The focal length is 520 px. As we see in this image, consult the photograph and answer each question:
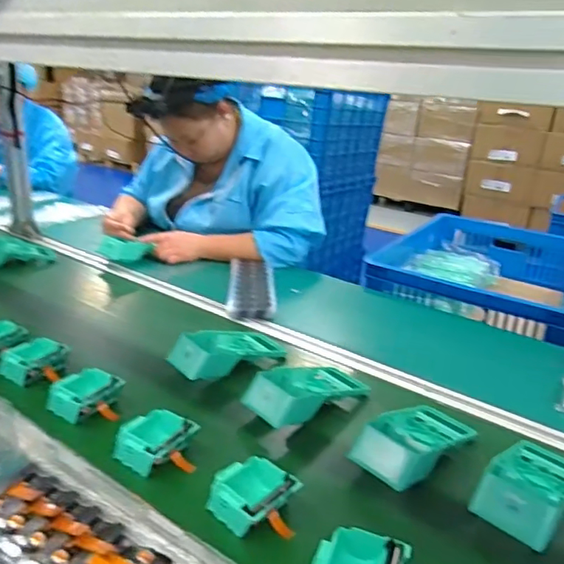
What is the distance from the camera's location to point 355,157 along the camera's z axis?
249.6cm

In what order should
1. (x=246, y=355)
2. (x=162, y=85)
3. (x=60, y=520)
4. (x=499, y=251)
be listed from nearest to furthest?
(x=60, y=520) < (x=246, y=355) < (x=162, y=85) < (x=499, y=251)

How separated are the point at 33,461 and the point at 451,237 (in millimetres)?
1611

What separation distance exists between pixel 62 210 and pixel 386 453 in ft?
4.415

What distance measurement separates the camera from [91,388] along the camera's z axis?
70.6 centimetres

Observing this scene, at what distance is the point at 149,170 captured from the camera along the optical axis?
150.8 cm

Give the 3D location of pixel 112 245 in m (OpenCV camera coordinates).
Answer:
(-0.399, -0.086, 1.229)

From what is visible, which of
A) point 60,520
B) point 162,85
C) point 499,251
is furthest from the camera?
point 499,251

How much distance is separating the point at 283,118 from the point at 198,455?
1829 millimetres

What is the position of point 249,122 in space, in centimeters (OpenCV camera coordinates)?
(-8.8, -42.6, 139.6)

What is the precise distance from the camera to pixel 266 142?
1397 mm

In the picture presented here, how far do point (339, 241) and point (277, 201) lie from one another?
1.324 metres

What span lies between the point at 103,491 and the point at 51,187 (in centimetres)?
173.3

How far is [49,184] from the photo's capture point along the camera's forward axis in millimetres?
1994

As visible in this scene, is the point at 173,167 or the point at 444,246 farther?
the point at 444,246

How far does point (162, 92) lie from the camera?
4.022ft

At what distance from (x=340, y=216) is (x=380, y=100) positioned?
603 millimetres

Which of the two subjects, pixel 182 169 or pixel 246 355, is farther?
pixel 182 169

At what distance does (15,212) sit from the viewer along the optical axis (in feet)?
4.649

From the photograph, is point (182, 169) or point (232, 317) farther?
point (182, 169)

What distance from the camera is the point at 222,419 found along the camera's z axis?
28.77 inches

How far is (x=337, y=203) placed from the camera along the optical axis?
7.975 feet

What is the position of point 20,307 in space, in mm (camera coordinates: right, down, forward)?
(-639, 62, 1274)
